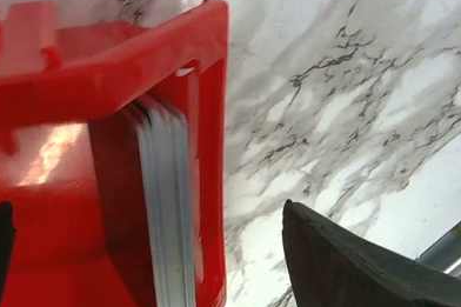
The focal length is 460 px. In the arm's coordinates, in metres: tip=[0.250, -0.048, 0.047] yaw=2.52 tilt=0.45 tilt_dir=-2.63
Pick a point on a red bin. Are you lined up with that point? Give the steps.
Red bin: at (20, 69)
Spot straight below the gripper: (146, 215)
Error right in the image ≈ -0.027 m
Error up in the image ≈ 0.062 m
Image right, in the arm's axes = (cos(yaw), sin(yaw)) = (cos(2.52), sin(2.52)) = (-0.813, 0.582)
Image up, in the arm's axes = (-sin(yaw), cos(yaw)) = (-0.582, -0.813)
Move = error right × image right + error up × image up = -0.027 × (-0.813, 0.582) + 0.062 × (-0.582, -0.813) = (-0.014, -0.066) m
Goal = tip + move = (0.250, -0.048) + (-0.014, -0.066) = (0.236, -0.114) m
Distance to move = √((-0.014)² + (-0.066)²) = 0.067 m
Lined up (within 0.02 m)? 0.067 ≥ 0.02, so no
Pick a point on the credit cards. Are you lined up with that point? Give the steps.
Credit cards: at (171, 222)
Spot straight below the gripper: (146, 215)
Error right in the image ≈ 0.005 m
Error up in the image ≈ 0.008 m
Image right, in the arm's axes = (cos(yaw), sin(yaw)) = (cos(2.52), sin(2.52)) = (-0.813, 0.582)
Image up, in the arm's axes = (-sin(yaw), cos(yaw)) = (-0.582, -0.813)
Move = error right × image right + error up × image up = 0.005 × (-0.813, 0.582) + 0.008 × (-0.582, -0.813) = (-0.009, -0.004) m
Goal = tip + move = (0.250, -0.048) + (-0.009, -0.004) = (0.241, -0.052) m
Distance to move = √((-0.009)² + (-0.004)²) = 0.010 m
Lined up (within 0.02 m)? 0.010 < 0.02, so yes
